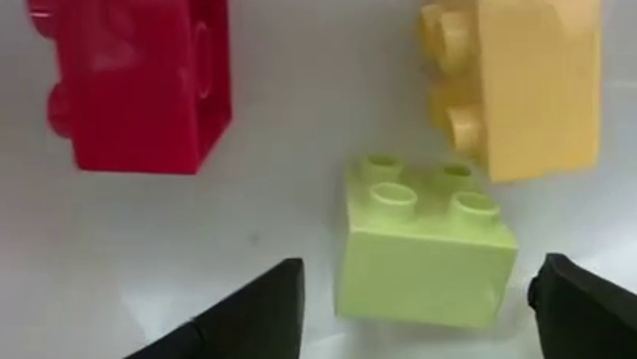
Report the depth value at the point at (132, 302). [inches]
Its depth is about 5.5 in.

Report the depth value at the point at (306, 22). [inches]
Its depth is about 4.2 in.

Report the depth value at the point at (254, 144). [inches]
Its depth is about 4.7 in.

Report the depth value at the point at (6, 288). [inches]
Its depth is about 5.4 in.

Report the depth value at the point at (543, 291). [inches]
Its depth is about 3.7 in.

